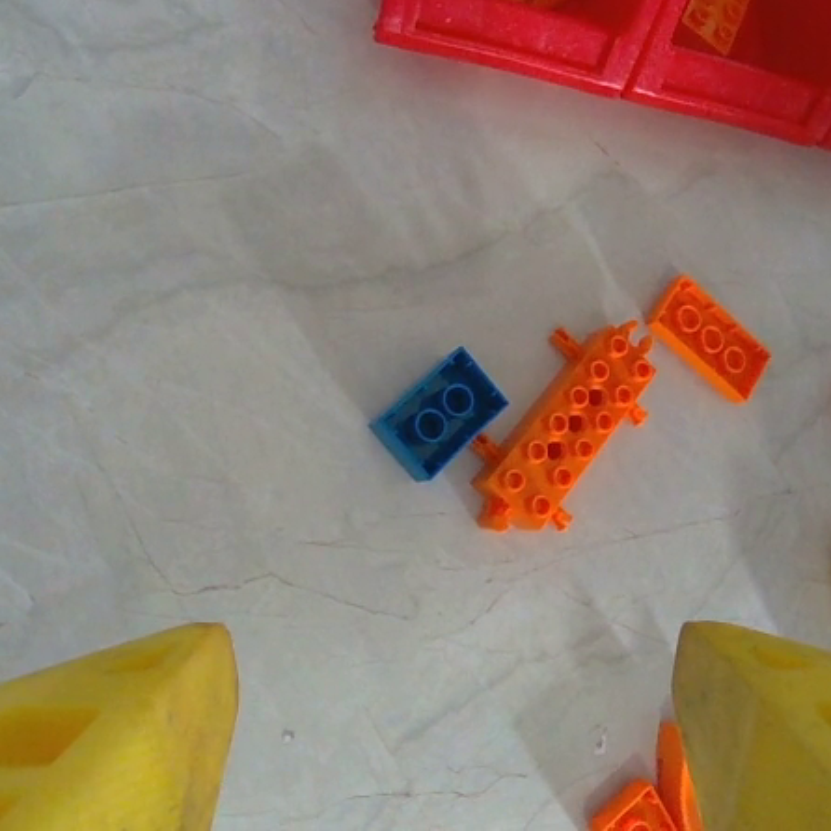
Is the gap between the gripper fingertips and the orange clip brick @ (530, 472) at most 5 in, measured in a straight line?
no

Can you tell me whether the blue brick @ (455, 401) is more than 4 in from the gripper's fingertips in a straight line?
yes

